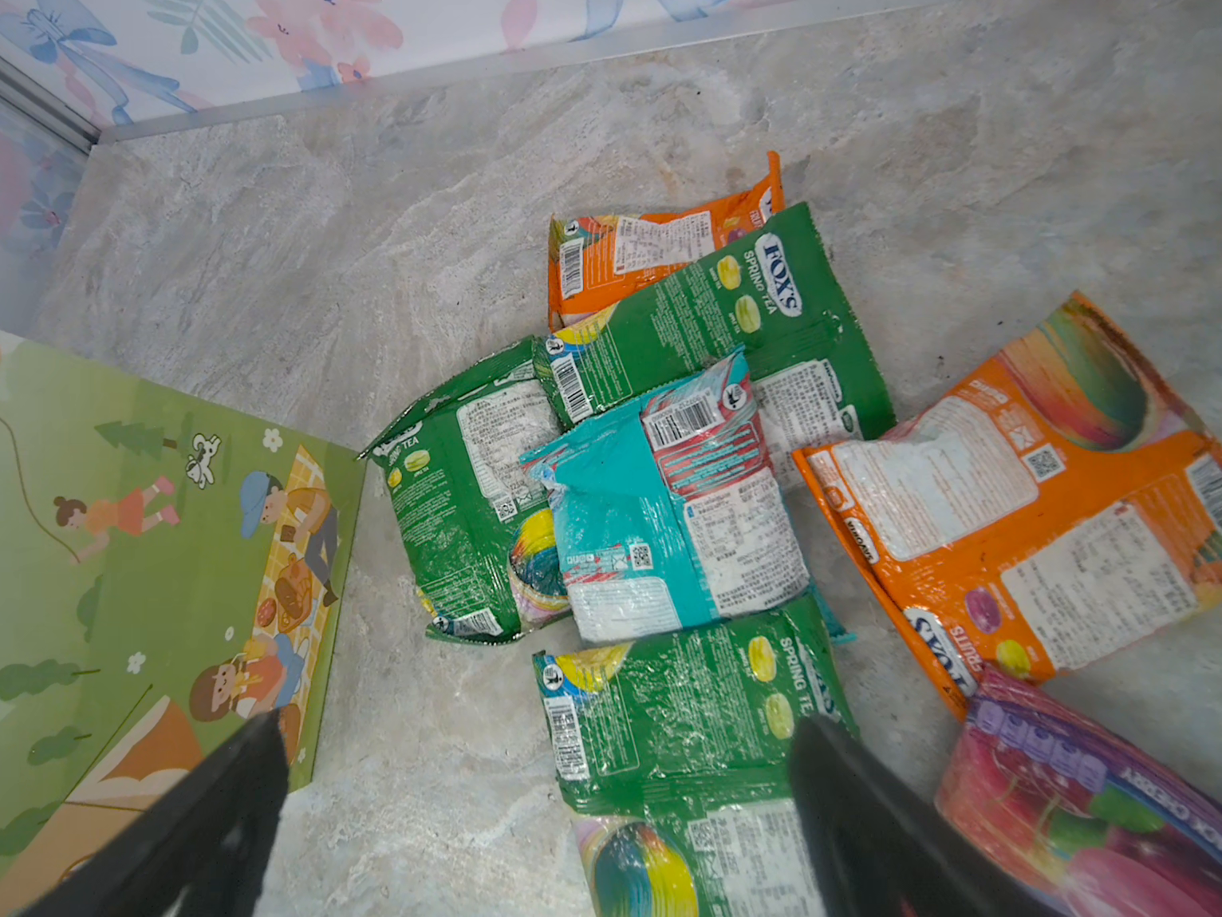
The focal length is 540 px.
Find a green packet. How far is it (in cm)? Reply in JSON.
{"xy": [471, 509], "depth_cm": 32.0}
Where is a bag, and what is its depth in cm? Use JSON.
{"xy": [1040, 523], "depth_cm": 22.8}
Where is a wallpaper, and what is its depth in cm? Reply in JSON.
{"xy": [142, 37], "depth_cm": 53.0}
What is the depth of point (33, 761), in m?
0.214
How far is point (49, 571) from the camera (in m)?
0.217
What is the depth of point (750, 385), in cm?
25.9
